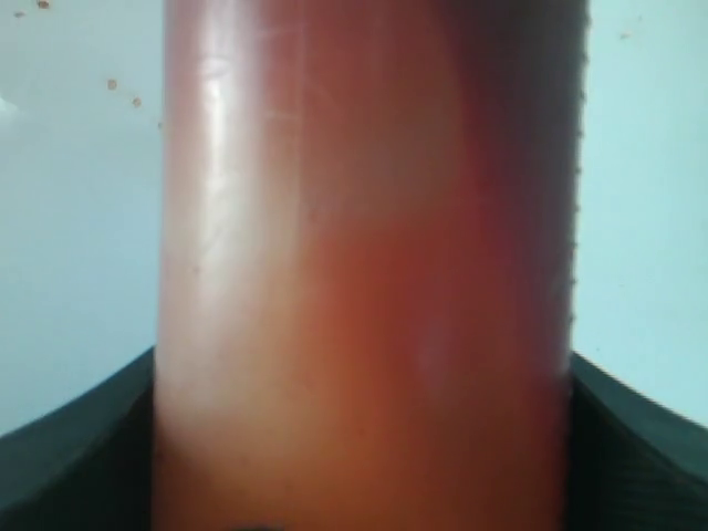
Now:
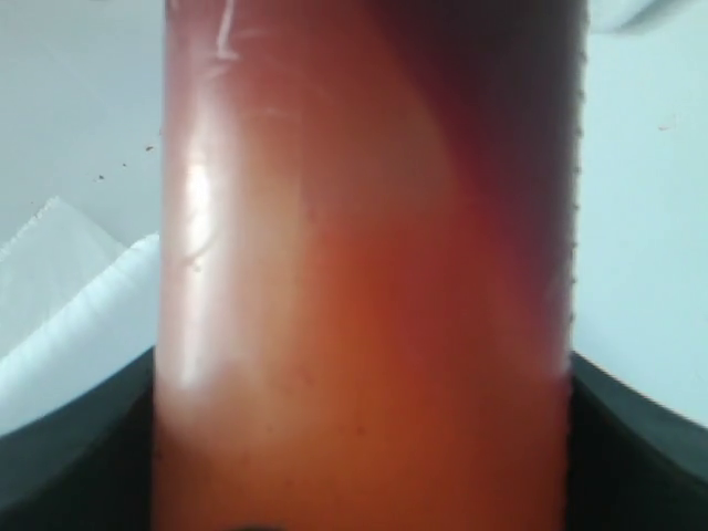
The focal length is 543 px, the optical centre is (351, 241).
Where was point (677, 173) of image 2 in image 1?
[646, 93]
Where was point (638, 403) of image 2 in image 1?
on the gripper
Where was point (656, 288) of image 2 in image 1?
[586, 245]
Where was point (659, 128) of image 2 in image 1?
[639, 30]
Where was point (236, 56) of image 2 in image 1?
moved
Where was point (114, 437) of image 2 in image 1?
on the gripper
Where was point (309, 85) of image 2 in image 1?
moved
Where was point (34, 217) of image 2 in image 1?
out of view
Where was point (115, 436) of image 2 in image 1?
on the gripper
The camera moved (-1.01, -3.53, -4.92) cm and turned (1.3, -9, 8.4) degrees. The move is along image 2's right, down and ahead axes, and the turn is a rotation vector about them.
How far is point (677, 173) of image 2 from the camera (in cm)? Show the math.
Match in image 1: (646, 93)
Lens distortion: small
With the camera's turn undone = (646, 93) rotated by (-1.3, 9, -8.4) degrees = (737, 40)
Parallax in y = 40 − 173 = -133 px
Pixels from centre = 40 − 241 = -201 px
Depth = (focal length × move down − pixels from centre × move ahead) / parallax = (543 × (-3.53) − (-201) × (-4.92)) / (-133) = (-1916.79 − 988.92) / (-133) = -2905.71 / (-133) = 21.8 cm
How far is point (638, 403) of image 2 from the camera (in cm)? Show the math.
Match in image 1: it moves with the camera, so can't triangulate
Estimated depth ≈ 8.6 cm
